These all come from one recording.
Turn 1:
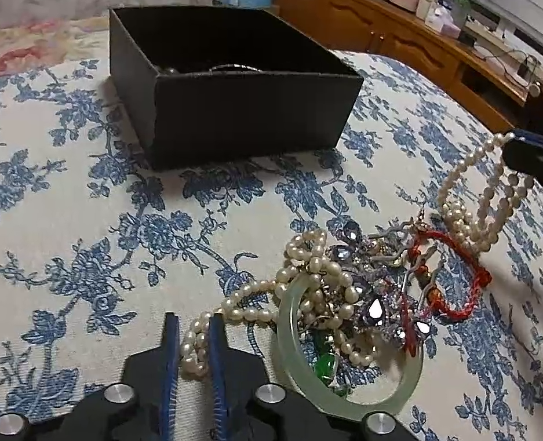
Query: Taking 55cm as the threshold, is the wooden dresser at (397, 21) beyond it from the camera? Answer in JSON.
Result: {"result": true}
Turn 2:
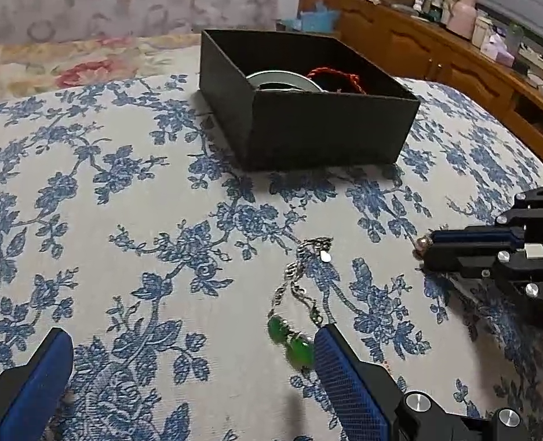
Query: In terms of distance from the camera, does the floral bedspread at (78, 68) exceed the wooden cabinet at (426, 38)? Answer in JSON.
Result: {"result": false}
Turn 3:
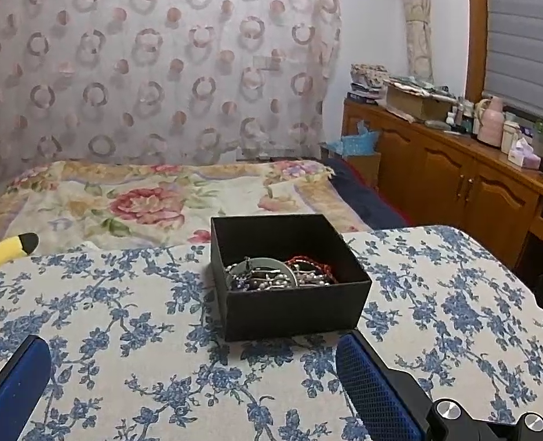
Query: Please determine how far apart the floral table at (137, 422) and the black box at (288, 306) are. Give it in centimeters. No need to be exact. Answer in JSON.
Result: {"result_cm": 15}
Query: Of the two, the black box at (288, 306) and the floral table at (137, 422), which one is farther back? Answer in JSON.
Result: {"result": "black box"}
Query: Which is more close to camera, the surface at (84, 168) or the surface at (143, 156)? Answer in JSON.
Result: {"result": "surface at (84, 168)"}
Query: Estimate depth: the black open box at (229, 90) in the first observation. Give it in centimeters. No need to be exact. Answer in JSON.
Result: {"result_cm": 16}
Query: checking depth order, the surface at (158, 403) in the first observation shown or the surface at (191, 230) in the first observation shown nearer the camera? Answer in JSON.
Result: {"result": "surface at (158, 403) in the first observation shown"}
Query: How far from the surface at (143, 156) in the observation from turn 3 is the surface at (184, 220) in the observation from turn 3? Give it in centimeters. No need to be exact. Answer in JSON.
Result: {"result_cm": 118}
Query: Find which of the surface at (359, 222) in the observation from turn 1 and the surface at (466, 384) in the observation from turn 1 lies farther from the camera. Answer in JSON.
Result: {"result": "surface at (359, 222) in the observation from turn 1"}
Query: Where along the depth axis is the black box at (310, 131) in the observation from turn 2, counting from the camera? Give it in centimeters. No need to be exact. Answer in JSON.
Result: {"result_cm": 21}
